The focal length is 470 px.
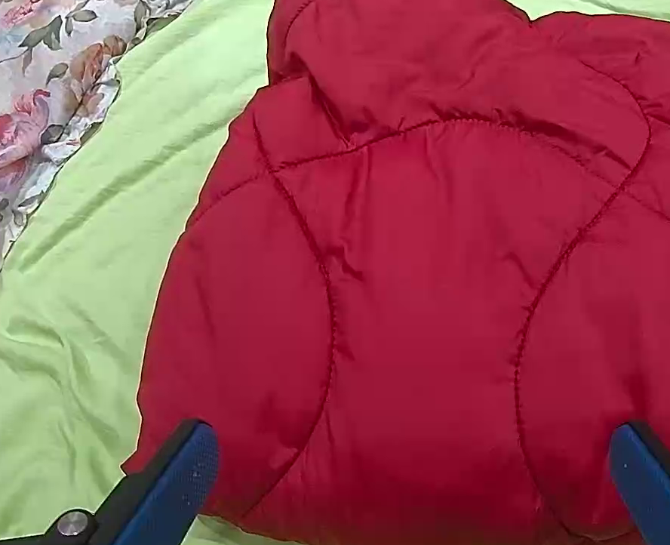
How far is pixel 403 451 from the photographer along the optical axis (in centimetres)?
13.2

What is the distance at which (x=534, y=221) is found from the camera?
14.8 cm

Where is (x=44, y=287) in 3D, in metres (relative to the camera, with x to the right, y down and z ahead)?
(-0.229, 0.010, 0.312)

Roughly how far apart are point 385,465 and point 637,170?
0.145m

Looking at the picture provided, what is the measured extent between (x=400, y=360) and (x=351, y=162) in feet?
0.280

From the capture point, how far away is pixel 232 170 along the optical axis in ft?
0.633

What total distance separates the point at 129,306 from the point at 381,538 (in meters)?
0.215

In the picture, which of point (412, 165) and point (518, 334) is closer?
point (518, 334)

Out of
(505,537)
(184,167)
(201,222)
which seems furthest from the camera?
(184,167)

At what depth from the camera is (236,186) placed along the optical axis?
18.8cm

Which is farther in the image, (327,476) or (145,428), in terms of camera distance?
(145,428)

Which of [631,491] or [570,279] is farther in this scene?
[570,279]

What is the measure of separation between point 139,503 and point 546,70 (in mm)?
217

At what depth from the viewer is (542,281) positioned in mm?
139

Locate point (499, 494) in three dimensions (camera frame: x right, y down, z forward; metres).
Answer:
(0.049, 0.068, 0.125)

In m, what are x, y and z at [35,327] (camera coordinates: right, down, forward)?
(-0.221, 0.036, 0.287)

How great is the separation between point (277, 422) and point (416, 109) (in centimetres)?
13.8

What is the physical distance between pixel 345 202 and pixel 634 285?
10.7 cm

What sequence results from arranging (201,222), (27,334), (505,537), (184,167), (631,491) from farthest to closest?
1. (184,167)
2. (27,334)
3. (201,222)
4. (505,537)
5. (631,491)

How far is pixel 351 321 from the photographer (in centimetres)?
14.9

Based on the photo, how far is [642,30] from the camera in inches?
7.80

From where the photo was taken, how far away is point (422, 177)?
6.70 inches

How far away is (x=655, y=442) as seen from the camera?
0.079m
